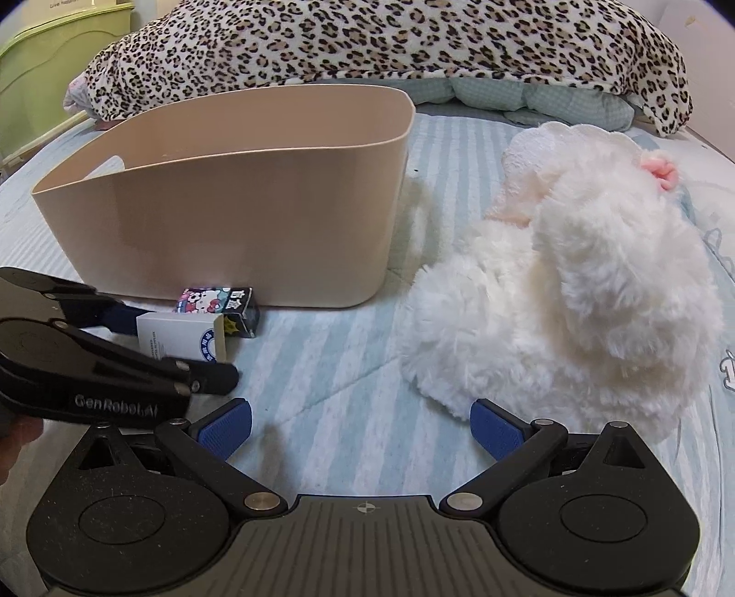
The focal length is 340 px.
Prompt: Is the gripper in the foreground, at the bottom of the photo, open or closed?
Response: It is open.

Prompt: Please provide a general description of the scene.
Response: A beige container and a fluffy white plush item rest on a surface covered with blue and white striped fabric, with leopard-print fabric in the background. A black gripper with blue pads is visible at the bottom, and another black gripper reaches in from the left, near two small boxes.

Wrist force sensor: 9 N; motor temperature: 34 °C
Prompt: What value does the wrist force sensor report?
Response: 9 N

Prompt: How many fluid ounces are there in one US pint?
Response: There are 16 US fluid ounces in one US pint.

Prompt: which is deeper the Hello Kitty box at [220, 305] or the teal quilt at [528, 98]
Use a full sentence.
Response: Of the Hello Kitty box at [220, 305] and the teal quilt at [528, 98], the one with the larger depth is the teal quilt.

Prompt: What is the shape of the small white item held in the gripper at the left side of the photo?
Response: The small white item is box-shaped, with flat sides and straight edges.

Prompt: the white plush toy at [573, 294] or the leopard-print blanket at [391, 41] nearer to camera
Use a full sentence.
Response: Of the two, the white plush toy at [573, 294] and the leopard-print blanket at [391, 41], the one nearest the camera is the white plush toy.

